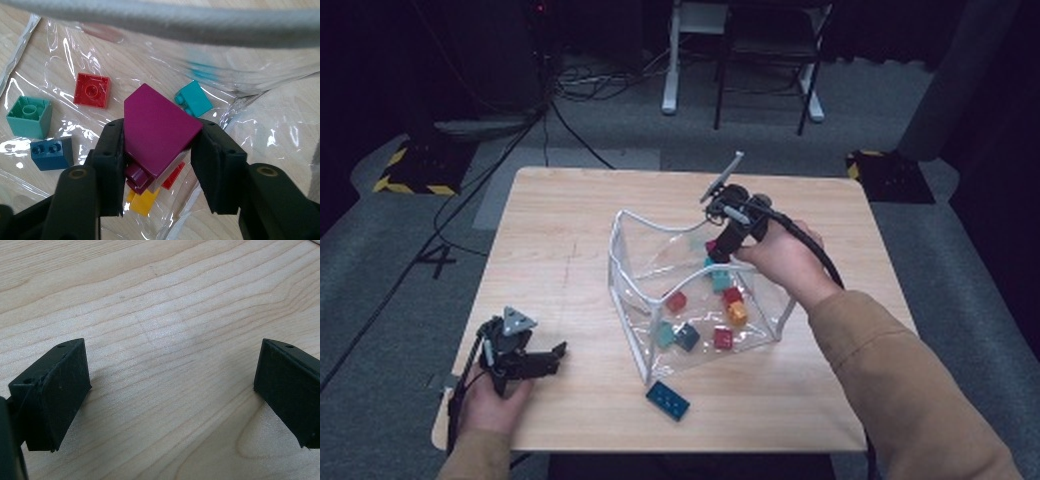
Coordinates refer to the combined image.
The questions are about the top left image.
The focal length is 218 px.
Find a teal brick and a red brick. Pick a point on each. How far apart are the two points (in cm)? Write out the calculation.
Teal brick: at (193, 99), depth: about 20.4 cm
Red brick: at (92, 90), depth: about 21.6 cm
Difference across the image: about 9.8 cm
Depth difference = 21.6 - 20.4 = 1.2 cm
Straight-line distance = sqrt(difference across the image^2 + depth difference^2) = sqrt(9.8^2 + 1.2^2) = 9.9 cm
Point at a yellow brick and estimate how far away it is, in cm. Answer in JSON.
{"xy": [144, 201], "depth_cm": 20.6}
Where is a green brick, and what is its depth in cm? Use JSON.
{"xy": [29, 116], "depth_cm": 21.3}
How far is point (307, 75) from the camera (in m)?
0.236
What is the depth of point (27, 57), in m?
0.234
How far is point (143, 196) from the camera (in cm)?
20.5
